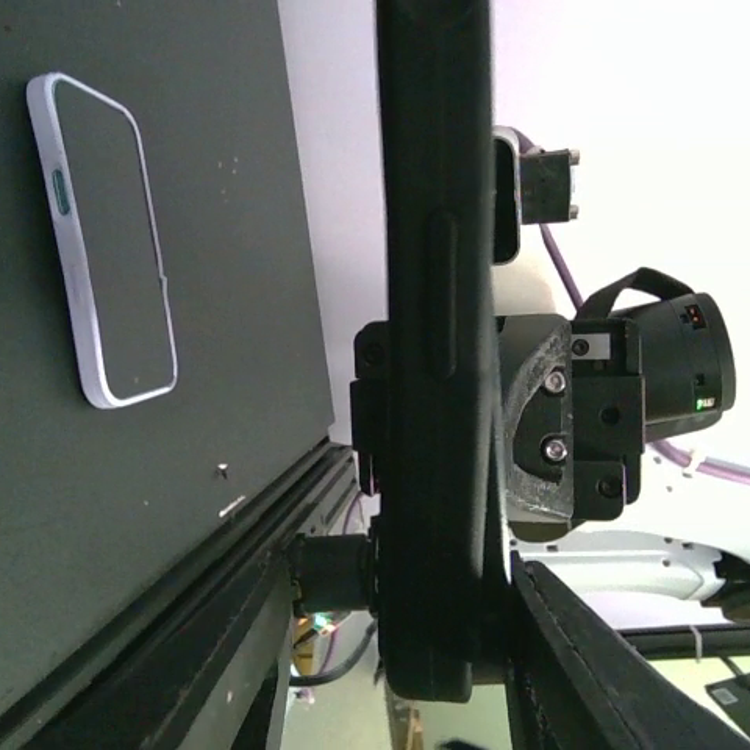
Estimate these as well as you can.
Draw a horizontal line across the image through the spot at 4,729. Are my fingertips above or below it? In the image, the fingertips are above the spot at 4,729.
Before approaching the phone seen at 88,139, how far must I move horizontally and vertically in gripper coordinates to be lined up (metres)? Go 0.145 m left and 0.050 m up.
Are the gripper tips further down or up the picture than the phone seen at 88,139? The gripper tips are further down in the picture.
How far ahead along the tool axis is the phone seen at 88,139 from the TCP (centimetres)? Something like 23.0 cm.
